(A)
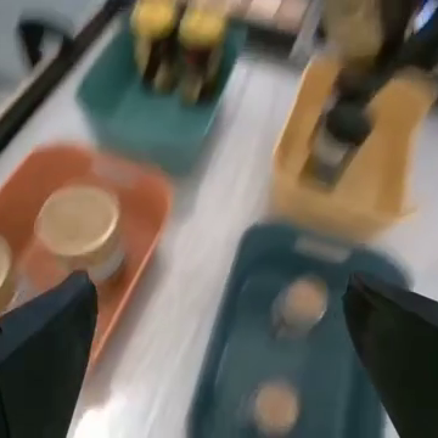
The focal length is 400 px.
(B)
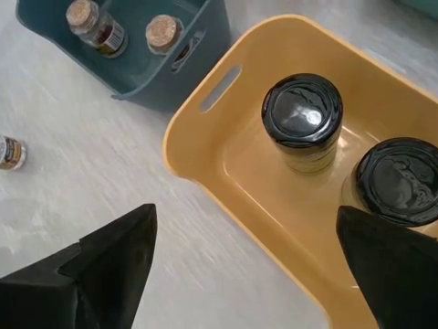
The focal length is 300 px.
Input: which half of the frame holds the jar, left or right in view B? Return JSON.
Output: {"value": "right"}
